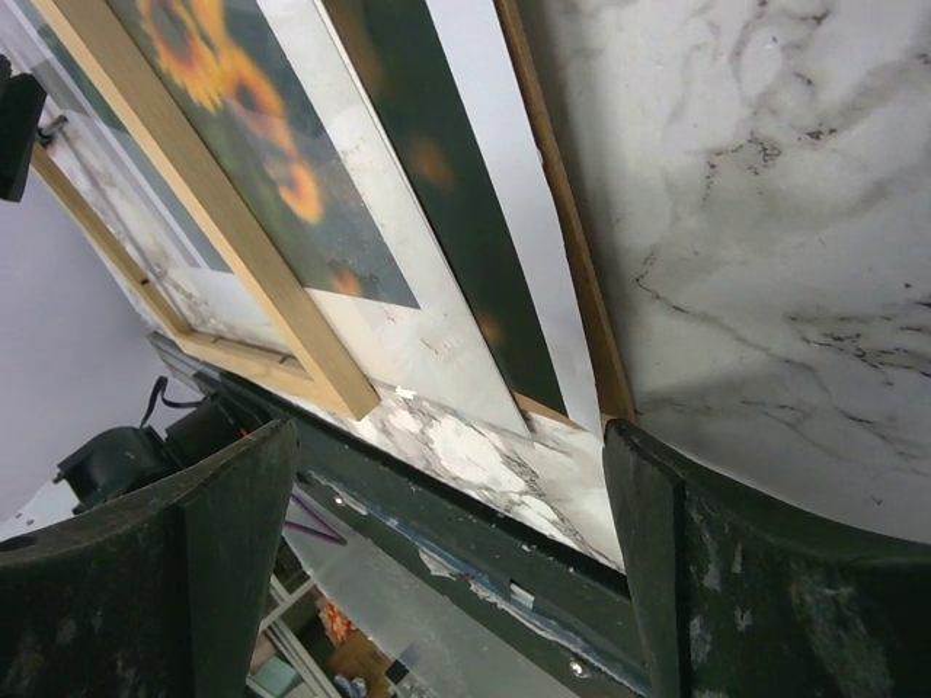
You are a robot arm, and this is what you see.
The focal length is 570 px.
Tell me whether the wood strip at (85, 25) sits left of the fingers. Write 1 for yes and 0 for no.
1

